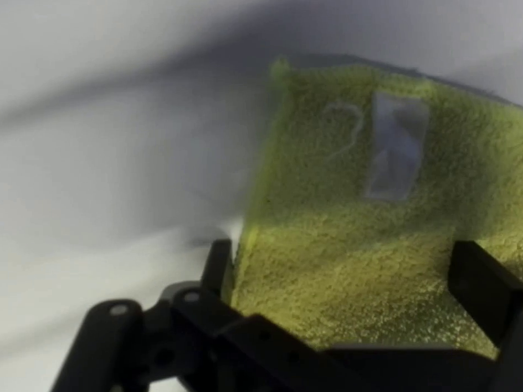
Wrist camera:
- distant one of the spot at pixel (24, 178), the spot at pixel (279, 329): spot at pixel (24, 178)
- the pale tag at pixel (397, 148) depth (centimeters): 14.4
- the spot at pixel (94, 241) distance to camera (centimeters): 15.1
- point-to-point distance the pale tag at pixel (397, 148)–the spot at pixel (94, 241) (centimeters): 11.5
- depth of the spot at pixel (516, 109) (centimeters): 14.3
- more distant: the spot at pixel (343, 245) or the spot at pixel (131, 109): spot at pixel (343, 245)
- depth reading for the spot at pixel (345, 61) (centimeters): 13.4
